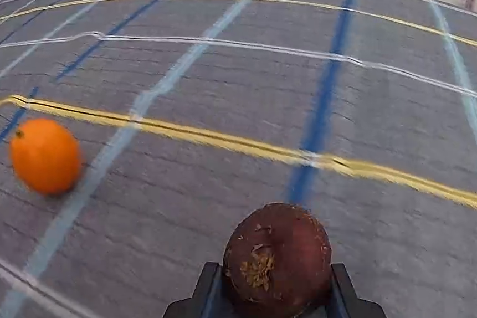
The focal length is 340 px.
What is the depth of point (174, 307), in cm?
9.1
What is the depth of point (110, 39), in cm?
26.8
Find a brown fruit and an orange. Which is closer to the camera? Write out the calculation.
Brown fruit: at (276, 258), depth ≈ 10.6 cm
Orange: at (46, 153), depth ≈ 13.3 cm
Compare the depths: 10.6 < 13.3
Closer to the camera: brown fruit
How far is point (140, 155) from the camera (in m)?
0.172
